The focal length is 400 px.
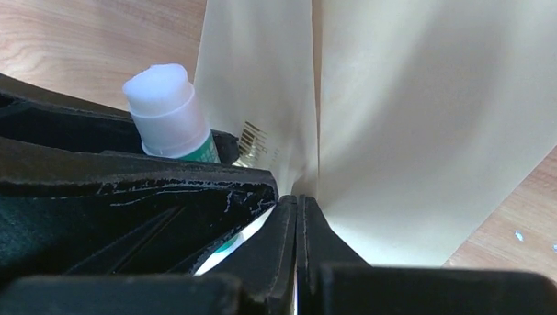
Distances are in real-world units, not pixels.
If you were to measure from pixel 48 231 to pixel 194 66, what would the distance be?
0.078 metres

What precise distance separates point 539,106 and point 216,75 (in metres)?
0.100

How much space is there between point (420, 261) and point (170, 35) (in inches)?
4.78

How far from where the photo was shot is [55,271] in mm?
91

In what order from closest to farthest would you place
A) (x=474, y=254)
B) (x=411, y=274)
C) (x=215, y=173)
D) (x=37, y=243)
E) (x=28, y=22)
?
1. (x=411, y=274)
2. (x=37, y=243)
3. (x=215, y=173)
4. (x=474, y=254)
5. (x=28, y=22)

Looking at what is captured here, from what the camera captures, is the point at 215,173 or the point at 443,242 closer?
the point at 215,173

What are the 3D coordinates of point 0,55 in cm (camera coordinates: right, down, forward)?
(-13.0, -4.8, 18.8)

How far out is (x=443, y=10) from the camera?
99 mm

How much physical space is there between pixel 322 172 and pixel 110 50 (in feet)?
0.312

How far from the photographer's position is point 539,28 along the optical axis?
92 mm

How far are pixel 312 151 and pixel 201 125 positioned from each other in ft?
0.143

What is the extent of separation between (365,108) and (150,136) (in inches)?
2.49

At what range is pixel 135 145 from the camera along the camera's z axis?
0.390ft

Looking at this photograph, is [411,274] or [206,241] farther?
[206,241]

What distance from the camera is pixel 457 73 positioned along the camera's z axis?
10.5 centimetres

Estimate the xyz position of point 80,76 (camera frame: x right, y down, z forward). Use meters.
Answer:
(-0.084, -0.035, 0.172)

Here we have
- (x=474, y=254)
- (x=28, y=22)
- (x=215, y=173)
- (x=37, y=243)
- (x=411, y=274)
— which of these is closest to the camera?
(x=411, y=274)

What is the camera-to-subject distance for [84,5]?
15.1cm

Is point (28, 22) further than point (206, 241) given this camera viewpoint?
Yes

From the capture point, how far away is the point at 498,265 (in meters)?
0.130

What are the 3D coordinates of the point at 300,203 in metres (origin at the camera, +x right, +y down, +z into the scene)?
(0.007, 0.015, 0.132)

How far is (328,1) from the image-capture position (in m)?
0.110

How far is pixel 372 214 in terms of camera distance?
140mm
